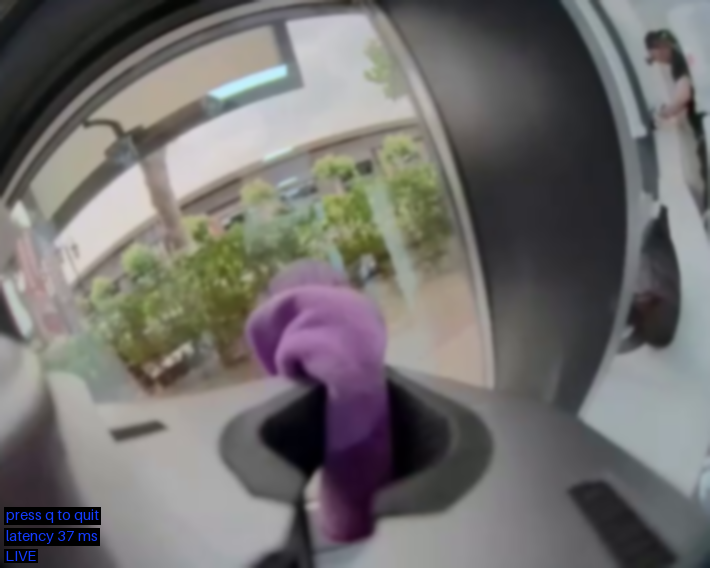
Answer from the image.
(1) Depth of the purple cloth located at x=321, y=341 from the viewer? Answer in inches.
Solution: 3.7 inches
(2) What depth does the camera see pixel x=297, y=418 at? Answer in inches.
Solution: 2.9 inches
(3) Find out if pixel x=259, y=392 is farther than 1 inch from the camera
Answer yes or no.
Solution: yes
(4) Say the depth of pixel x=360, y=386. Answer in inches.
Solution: 3.5 inches
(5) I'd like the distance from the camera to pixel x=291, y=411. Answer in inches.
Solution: 2.7 inches
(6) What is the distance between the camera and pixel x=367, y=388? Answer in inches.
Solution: 3.6 inches
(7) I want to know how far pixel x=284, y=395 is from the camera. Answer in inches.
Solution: 2.9 inches
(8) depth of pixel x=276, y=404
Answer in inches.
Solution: 2.6 inches
